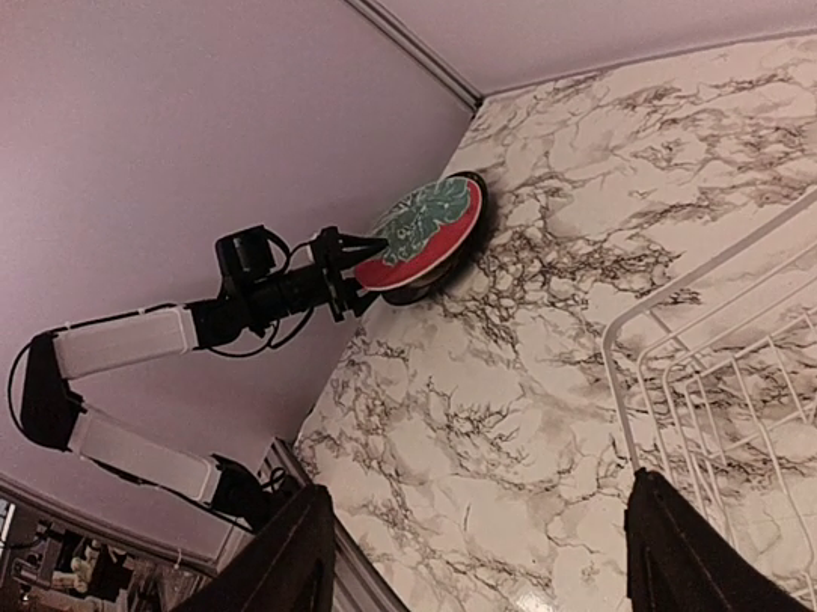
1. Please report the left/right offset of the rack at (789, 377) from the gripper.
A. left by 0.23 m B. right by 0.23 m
B
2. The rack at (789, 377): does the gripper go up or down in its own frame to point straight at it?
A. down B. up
A
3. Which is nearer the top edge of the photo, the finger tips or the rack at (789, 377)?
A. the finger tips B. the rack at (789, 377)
B
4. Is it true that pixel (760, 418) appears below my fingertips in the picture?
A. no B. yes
A
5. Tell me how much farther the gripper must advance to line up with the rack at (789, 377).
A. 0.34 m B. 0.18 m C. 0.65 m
B
